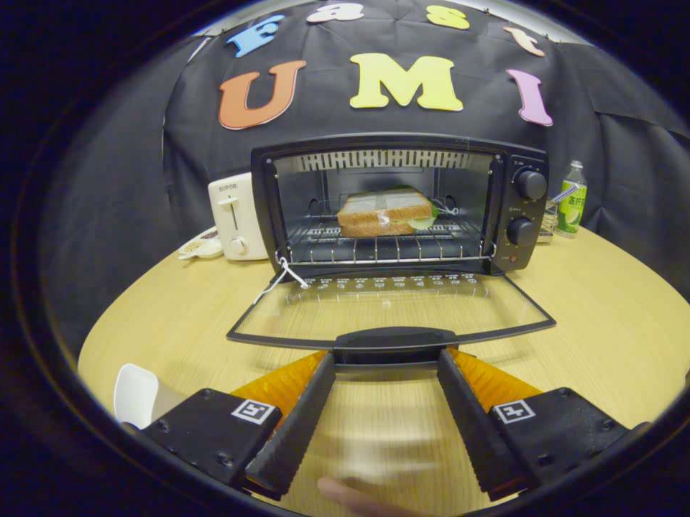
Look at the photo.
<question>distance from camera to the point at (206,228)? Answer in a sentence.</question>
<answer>The camera is separated from the point at (206,228) by 31.5 inches.</answer>
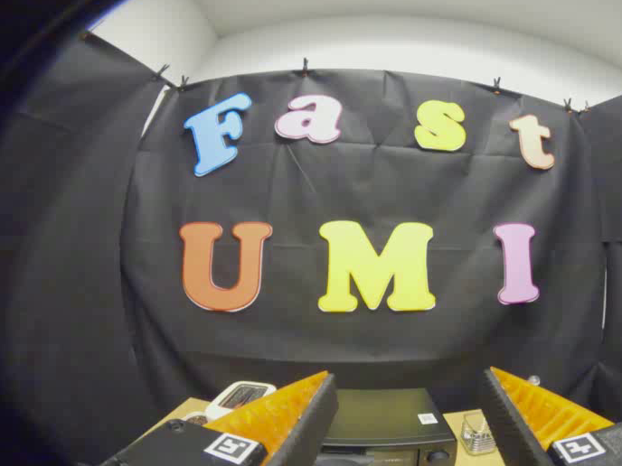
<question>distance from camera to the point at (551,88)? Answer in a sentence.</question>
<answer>The camera is separated from the point at (551,88) by 39.9 inches.</answer>
